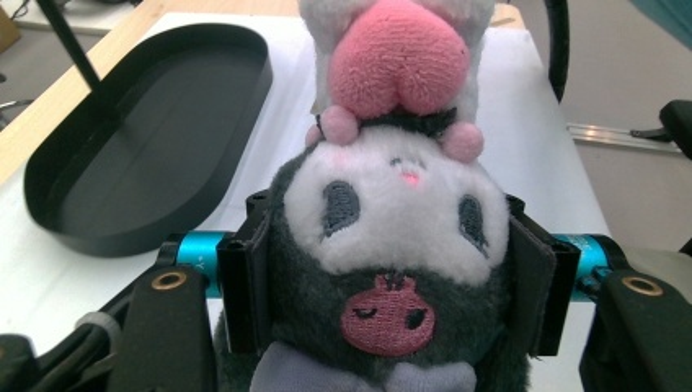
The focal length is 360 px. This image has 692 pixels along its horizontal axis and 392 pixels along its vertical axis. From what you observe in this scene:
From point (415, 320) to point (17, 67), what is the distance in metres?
2.175

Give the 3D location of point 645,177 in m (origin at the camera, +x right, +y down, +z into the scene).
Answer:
(0.881, -0.055, 1.035)

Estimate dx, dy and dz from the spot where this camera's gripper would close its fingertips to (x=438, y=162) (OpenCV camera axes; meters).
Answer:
(0.008, -0.014, -0.047)

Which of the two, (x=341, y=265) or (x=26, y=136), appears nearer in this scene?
(x=341, y=265)

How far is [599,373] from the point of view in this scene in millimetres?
64

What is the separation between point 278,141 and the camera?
0.335 m

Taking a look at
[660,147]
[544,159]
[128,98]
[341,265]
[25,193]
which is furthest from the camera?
[660,147]

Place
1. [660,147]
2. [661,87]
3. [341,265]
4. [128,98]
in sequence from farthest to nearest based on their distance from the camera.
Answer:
[661,87] → [660,147] → [128,98] → [341,265]

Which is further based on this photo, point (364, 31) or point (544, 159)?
point (544, 159)

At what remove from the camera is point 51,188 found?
0.290 meters

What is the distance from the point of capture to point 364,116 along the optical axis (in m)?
0.069

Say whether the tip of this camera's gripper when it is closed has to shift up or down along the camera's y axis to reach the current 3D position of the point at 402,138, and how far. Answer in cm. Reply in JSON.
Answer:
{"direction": "up", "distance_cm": 1.9}

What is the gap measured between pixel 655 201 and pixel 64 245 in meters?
1.295

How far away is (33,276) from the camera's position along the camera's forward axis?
10.03 inches

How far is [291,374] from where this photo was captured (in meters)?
0.065

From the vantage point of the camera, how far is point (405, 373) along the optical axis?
0.062 metres

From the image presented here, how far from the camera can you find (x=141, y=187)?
0.995 ft

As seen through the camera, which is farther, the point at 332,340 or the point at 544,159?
the point at 544,159

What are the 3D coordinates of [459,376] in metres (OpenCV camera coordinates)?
(0.020, 0.033, 0.064)

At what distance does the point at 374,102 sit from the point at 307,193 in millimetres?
21

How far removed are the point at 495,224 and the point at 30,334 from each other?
0.299 meters

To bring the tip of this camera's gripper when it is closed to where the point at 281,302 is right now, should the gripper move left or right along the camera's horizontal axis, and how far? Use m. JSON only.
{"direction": "left", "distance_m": 0.022}

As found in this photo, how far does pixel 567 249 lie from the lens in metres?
0.066

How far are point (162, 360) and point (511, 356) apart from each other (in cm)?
6.6

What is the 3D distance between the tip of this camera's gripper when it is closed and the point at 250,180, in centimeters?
21.5

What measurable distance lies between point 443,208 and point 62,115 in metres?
0.487

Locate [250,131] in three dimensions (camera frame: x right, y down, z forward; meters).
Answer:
(-0.092, -0.062, 0.339)
